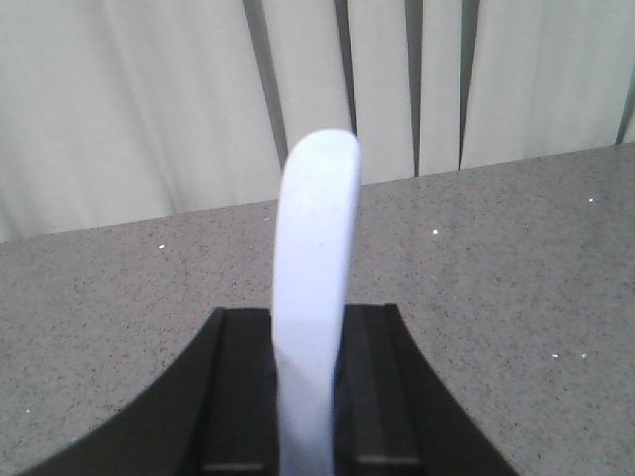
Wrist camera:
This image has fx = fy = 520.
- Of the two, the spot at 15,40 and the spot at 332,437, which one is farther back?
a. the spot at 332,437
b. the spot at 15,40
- b
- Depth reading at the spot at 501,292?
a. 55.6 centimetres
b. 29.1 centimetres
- a
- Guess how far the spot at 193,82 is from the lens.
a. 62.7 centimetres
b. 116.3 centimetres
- a
